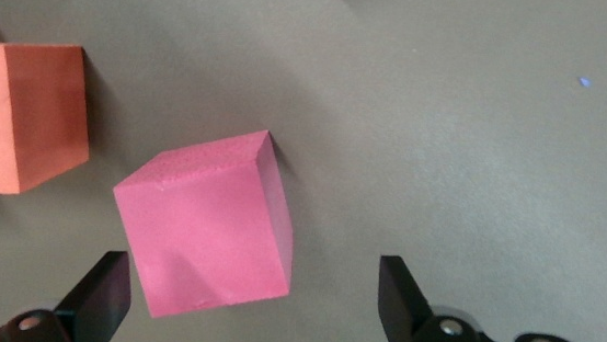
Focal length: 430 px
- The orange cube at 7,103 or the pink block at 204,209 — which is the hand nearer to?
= pink block
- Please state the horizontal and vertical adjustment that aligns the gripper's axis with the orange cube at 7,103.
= 9.8 cm to the left, 6.7 cm up
